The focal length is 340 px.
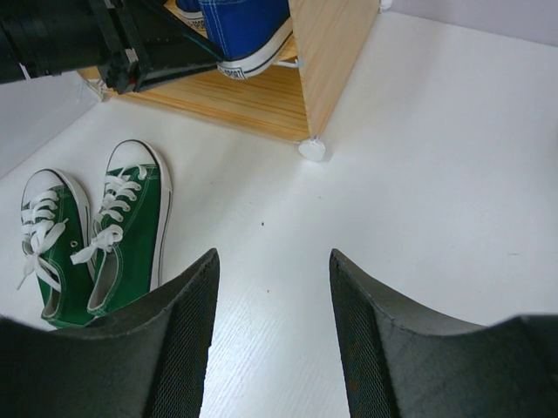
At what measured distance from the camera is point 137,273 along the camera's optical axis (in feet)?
1.329

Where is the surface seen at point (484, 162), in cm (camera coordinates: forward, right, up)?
(43.1, 26.4, 6.1)

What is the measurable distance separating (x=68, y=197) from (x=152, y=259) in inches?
6.65

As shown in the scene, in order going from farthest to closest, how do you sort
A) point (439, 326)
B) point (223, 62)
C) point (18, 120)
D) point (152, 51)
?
point (18, 120), point (223, 62), point (152, 51), point (439, 326)

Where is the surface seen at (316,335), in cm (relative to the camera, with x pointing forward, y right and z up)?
(38.2, 4.4, -14.1)

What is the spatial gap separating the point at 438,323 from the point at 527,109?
0.512 meters

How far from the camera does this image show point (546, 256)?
37.3 centimetres

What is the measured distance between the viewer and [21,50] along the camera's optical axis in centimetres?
23.4

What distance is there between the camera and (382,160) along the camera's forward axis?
0.456m

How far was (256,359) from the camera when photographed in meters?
0.382

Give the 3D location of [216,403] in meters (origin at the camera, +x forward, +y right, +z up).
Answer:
(0.371, -0.067, -0.213)

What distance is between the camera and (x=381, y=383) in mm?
74

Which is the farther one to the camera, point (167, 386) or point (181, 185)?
point (181, 185)

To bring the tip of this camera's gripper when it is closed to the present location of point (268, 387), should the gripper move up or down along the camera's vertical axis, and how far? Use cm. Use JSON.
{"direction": "down", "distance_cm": 17.3}

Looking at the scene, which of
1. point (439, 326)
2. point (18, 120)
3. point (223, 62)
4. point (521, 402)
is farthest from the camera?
point (18, 120)

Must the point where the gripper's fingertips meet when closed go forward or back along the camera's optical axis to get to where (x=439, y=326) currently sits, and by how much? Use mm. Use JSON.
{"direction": "back", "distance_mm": 82}

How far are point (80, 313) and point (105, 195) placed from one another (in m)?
0.145

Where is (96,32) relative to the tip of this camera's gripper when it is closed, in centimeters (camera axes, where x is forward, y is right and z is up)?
(10.4, -13.4, 15.4)

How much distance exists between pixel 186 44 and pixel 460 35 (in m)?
0.447

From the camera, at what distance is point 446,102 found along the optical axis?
478 mm

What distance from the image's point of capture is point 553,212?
391 millimetres

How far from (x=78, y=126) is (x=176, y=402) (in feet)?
2.036

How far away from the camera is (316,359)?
37.2 centimetres

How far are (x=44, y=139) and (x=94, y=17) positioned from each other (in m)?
0.418

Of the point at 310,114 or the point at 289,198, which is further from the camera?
the point at 289,198

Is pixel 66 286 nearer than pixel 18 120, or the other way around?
pixel 66 286

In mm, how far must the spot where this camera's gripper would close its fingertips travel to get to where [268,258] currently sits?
282
